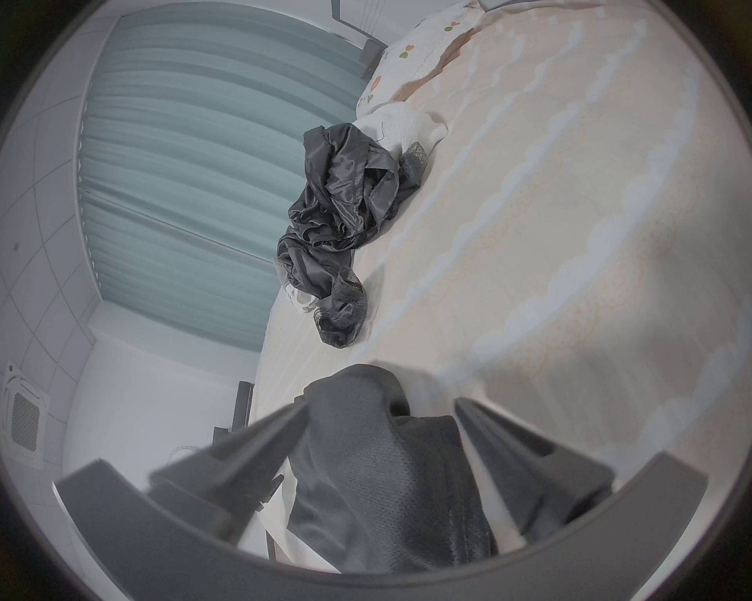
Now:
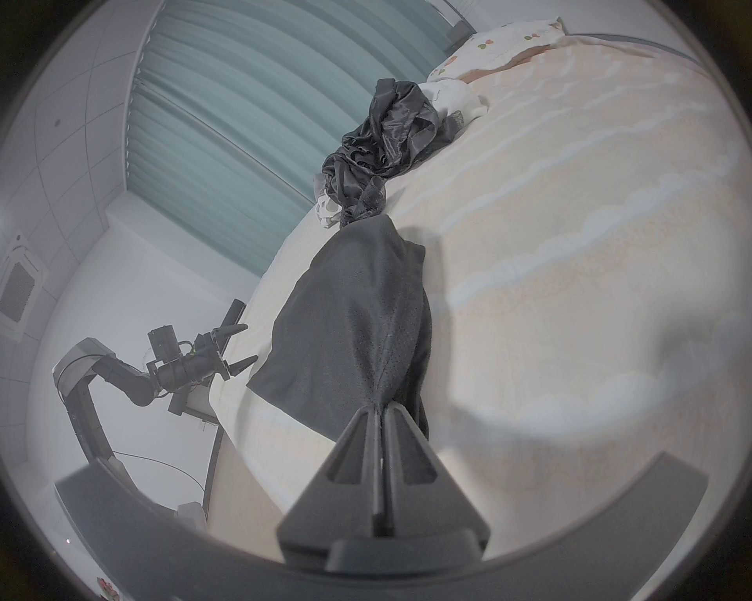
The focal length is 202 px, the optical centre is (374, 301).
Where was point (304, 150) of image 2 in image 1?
[260, 219]
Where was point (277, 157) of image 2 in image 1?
[236, 234]
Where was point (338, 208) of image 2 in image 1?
[311, 297]
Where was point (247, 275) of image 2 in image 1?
[245, 353]
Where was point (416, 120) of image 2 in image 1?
[367, 172]
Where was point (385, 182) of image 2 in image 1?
[354, 254]
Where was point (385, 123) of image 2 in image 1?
[331, 187]
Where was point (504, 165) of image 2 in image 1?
[535, 231]
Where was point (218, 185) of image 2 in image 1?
[189, 276]
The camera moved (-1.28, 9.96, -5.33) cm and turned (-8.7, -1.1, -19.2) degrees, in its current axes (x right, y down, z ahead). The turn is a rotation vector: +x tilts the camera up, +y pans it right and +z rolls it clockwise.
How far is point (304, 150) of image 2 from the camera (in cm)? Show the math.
Same point in image 1: (260, 219)
Lens distortion: too large to triangulate
Depth by eye ≈ 129.1 cm
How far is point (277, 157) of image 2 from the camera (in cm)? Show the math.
Same point in image 1: (236, 234)
Lens distortion: too large to triangulate
Depth by eye ≈ 133.4 cm
